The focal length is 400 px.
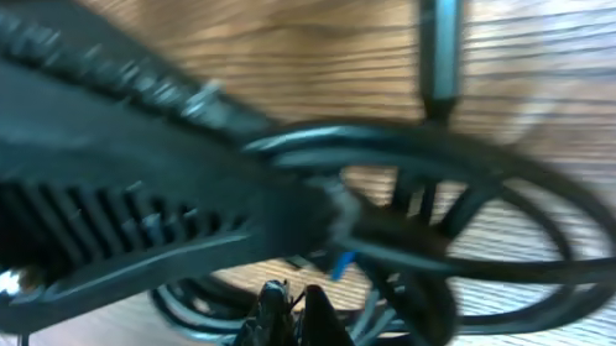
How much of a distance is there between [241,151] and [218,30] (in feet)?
0.637

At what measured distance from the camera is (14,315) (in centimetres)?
8.4

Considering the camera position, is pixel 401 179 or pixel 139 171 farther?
pixel 401 179

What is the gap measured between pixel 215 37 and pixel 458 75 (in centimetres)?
19.5

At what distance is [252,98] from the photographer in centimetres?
23.5

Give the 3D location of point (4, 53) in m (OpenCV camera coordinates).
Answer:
(-0.055, -0.021, 0.070)

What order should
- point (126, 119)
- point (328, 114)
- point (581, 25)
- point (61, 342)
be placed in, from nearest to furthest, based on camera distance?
point (126, 119)
point (581, 25)
point (328, 114)
point (61, 342)

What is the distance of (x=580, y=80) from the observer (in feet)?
0.480

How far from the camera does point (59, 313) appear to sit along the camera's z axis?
8.6 cm

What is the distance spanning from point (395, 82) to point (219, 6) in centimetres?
12.1

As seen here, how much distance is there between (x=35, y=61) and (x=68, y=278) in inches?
1.74

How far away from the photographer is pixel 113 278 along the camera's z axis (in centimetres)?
8.1

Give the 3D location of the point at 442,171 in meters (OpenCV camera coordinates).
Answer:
(0.024, 0.000, 0.071)

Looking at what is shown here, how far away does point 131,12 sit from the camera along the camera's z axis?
0.284 meters

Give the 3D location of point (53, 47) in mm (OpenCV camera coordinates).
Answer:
(-44, -22, 68)

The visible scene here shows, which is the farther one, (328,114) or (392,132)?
(328,114)

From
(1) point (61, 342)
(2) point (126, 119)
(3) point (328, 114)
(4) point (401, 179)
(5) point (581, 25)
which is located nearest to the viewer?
(2) point (126, 119)

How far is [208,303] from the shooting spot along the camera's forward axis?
13.3 centimetres

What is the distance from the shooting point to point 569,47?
0.479 feet

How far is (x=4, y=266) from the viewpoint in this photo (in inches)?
3.00

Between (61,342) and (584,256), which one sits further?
(61,342)

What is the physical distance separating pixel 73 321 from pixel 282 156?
475 mm

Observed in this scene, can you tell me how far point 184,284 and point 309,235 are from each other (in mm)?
74
